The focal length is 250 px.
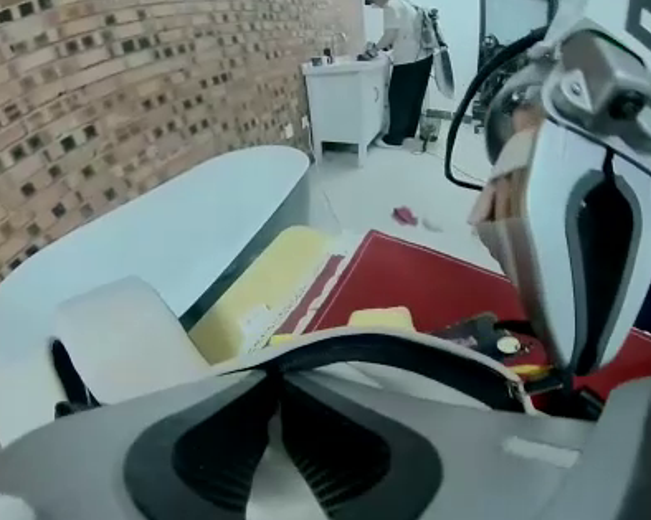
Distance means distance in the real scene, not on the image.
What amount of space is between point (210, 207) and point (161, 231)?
0.203 metres

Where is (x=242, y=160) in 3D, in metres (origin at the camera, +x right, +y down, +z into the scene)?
(-0.368, -0.456, 1.039)

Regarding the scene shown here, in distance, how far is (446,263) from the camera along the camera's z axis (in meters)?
0.242

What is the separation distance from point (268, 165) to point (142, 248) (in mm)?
590

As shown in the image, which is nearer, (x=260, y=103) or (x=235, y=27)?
(x=235, y=27)

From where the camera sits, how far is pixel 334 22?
178.9 centimetres

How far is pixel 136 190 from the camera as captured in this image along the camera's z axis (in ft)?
2.587

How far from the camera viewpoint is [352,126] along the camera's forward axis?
6.011 feet

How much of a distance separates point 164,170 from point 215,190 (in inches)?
11.13

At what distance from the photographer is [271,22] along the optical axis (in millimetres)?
1139

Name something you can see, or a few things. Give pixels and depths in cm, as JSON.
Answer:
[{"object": "person", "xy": [407, 52], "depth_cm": 163.9}]

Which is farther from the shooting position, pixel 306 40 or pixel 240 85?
pixel 306 40

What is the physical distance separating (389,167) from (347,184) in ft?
1.449

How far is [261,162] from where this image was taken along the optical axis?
39.27 inches

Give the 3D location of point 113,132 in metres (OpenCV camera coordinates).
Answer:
(-0.739, -0.465, 0.624)

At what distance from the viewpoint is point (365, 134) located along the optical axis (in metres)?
1.864

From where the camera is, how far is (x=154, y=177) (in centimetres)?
84.8
